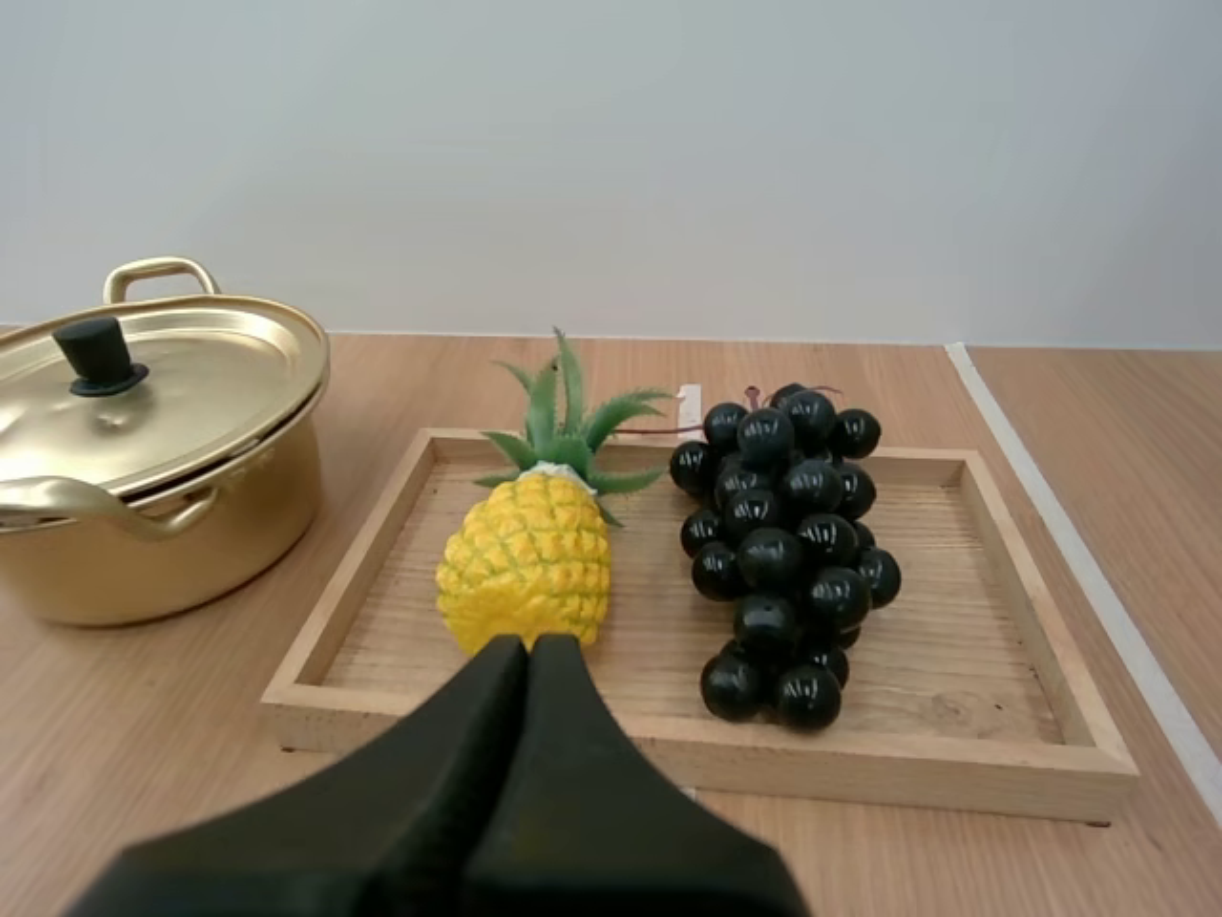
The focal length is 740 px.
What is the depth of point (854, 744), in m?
0.21
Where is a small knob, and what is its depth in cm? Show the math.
Pixel: (90, 342)
Endpoints: (89, 319), (114, 394)
Span in pixels = √((114 - 89)² + (394 - 319)²) = 79 px
Real span ≈ 2.9 cm
Distance = focal length · real span / span in pixels = 740 · 2.9 / 79 = 27.2 cm
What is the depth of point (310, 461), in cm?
32.1
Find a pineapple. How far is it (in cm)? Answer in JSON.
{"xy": [524, 572], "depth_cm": 22.3}
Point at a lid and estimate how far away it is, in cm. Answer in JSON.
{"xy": [128, 396], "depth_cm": 28.6}
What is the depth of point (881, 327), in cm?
46.0
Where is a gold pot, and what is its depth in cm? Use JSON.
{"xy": [159, 447], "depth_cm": 26.6}
